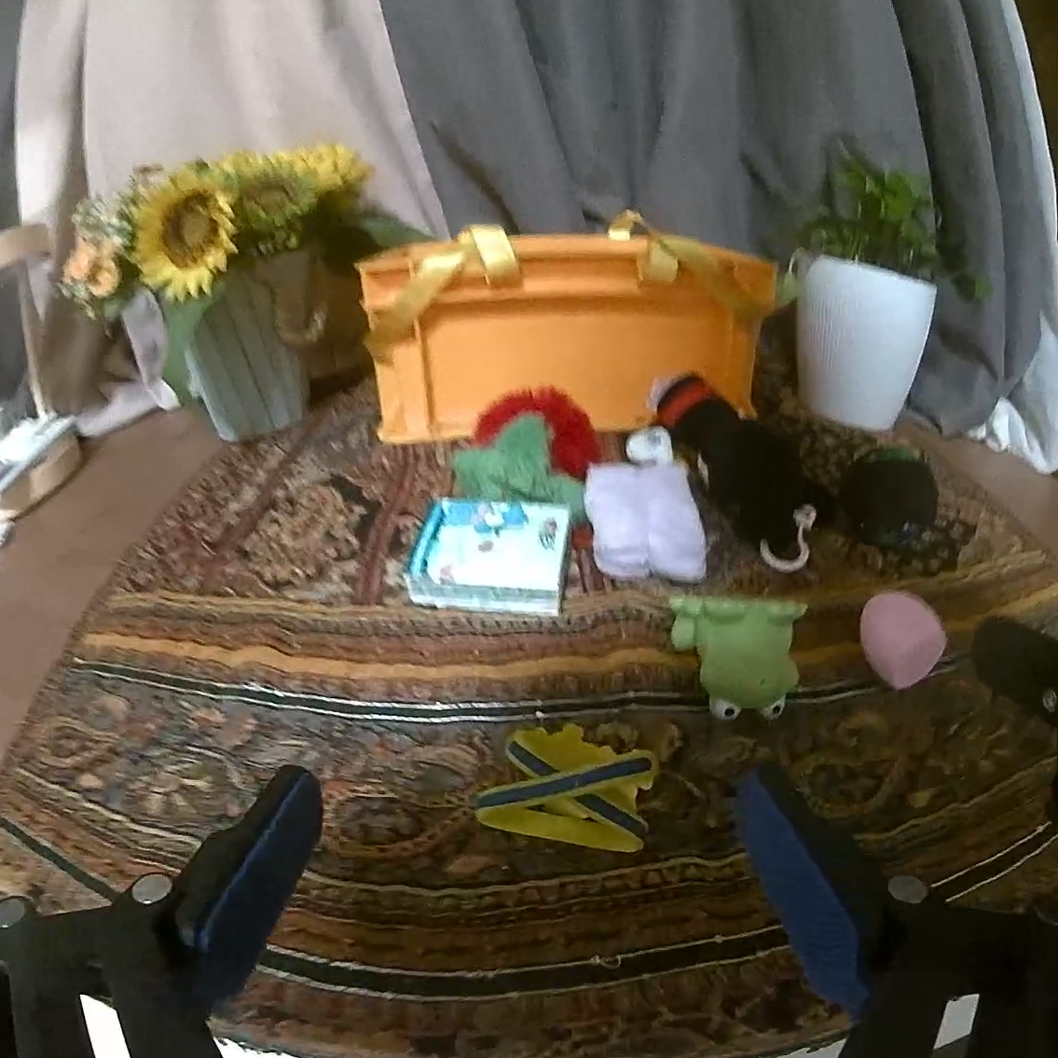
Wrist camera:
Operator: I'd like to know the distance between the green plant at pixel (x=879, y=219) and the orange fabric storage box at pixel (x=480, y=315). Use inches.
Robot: Close to 14.1 inches.
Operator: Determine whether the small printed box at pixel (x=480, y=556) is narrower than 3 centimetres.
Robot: No.
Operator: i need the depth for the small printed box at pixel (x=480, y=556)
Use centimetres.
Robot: 25.2 centimetres.
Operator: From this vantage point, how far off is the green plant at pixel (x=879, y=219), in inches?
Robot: Depth: 13.1 inches.
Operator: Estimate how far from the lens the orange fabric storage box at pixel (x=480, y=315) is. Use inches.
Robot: The camera is 13.7 inches from the orange fabric storage box at pixel (x=480, y=315).
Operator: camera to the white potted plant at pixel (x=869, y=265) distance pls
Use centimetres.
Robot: It's roughly 37.3 centimetres from the lens.
